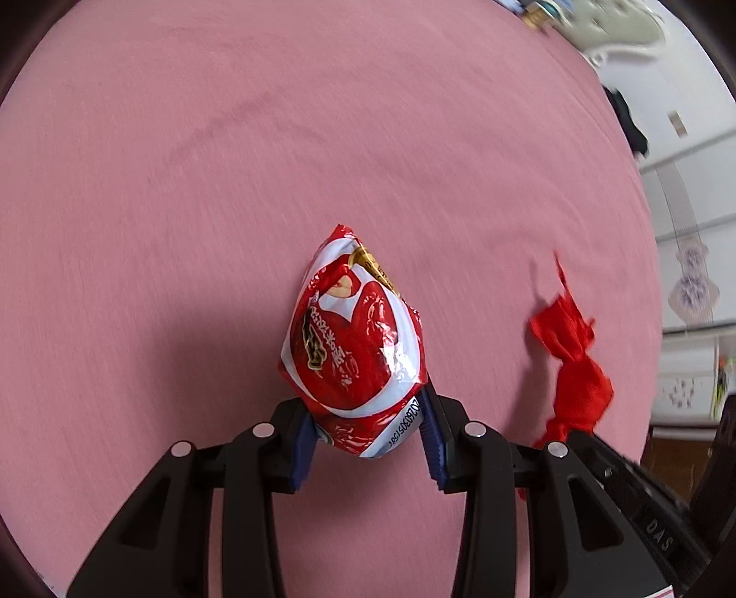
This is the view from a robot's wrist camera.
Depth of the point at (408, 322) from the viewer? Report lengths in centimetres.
9 centimetres
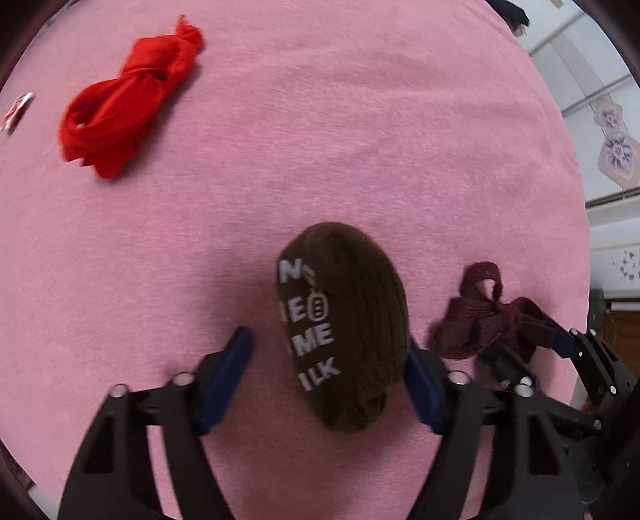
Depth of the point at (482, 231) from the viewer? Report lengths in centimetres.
12 centimetres
